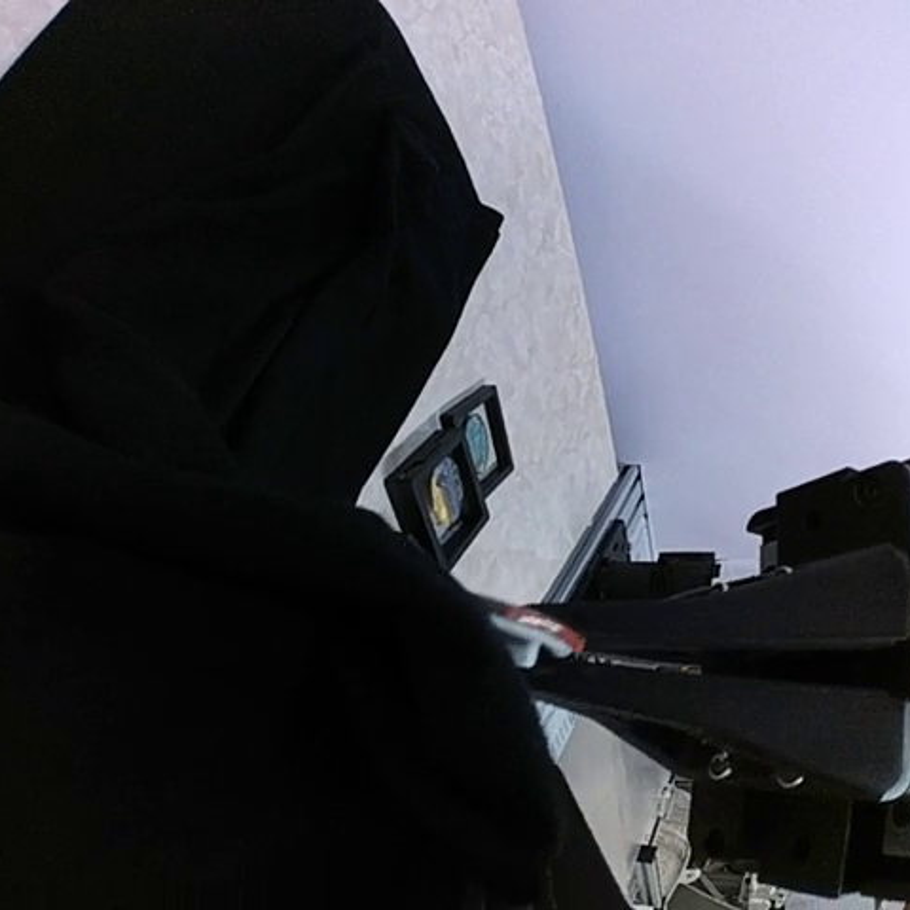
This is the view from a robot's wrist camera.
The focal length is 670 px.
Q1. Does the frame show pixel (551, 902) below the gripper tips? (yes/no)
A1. Yes

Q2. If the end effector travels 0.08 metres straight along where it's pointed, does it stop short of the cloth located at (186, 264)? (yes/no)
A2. Yes

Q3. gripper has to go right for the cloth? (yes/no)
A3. No

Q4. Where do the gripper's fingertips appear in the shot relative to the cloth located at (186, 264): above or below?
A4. Below

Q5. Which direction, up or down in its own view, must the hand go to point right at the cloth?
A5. up

